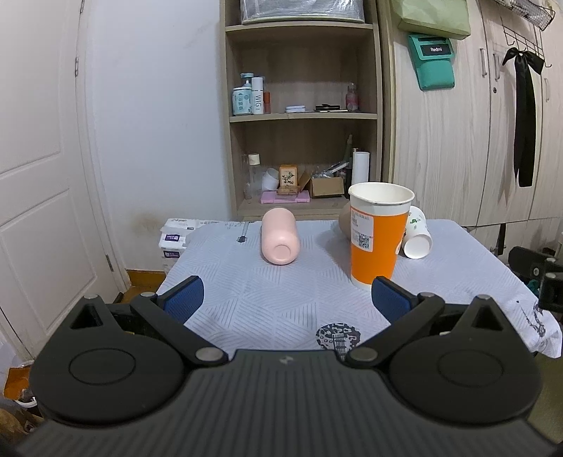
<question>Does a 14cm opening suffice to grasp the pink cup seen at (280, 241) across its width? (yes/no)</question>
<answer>yes</answer>
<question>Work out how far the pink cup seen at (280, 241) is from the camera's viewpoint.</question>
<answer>about 39.0cm</answer>
